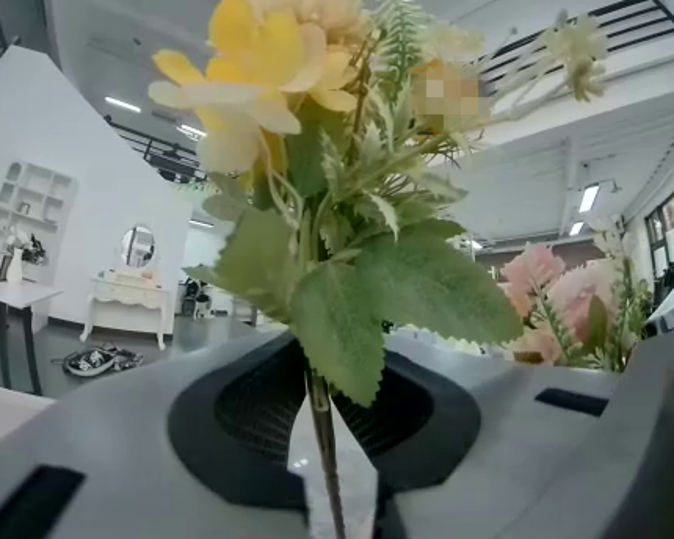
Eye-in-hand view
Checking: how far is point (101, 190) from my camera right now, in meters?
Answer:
2.02
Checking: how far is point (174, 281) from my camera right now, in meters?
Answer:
2.85
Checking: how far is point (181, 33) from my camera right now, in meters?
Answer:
2.71
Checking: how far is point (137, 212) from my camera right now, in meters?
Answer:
2.46
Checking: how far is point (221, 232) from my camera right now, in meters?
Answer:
5.29
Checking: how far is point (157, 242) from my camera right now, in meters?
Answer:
2.70
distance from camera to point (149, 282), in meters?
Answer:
2.52
